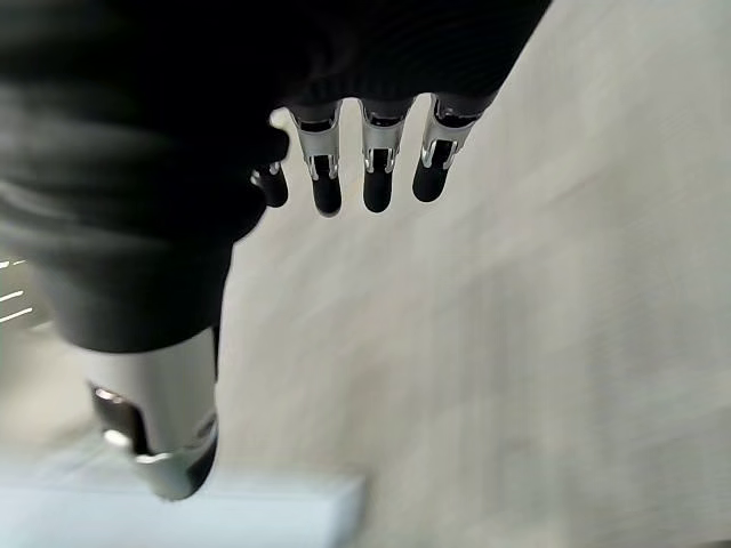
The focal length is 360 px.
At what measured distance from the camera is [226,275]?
7.0cm

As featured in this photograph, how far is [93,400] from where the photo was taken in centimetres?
7.3

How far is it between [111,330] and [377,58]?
74 mm

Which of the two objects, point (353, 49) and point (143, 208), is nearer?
point (143, 208)

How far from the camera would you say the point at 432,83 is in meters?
0.10

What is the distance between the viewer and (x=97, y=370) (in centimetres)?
6.5

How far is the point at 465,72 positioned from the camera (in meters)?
0.09

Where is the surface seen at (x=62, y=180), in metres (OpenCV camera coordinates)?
(-0.036, -0.014, 0.046)

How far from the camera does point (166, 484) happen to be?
0.287 feet

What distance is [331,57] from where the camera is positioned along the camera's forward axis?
0.07 m

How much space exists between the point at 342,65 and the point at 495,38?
38mm

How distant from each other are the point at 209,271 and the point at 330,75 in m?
0.05

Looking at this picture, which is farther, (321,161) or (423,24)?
(321,161)

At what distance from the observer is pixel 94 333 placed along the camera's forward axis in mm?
61

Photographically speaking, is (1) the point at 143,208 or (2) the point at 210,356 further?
(2) the point at 210,356

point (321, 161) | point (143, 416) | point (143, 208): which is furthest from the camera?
point (321, 161)

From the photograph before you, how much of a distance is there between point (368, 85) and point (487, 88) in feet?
0.13

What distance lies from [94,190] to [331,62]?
0.05 m

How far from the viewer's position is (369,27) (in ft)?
0.24

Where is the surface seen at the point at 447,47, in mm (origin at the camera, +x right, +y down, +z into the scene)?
(23, -56, 83)

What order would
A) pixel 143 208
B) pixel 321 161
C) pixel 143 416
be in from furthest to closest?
pixel 321 161
pixel 143 416
pixel 143 208

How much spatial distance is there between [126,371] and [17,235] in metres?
0.03

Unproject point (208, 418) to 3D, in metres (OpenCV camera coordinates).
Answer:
(-0.032, 0.030, 0.084)
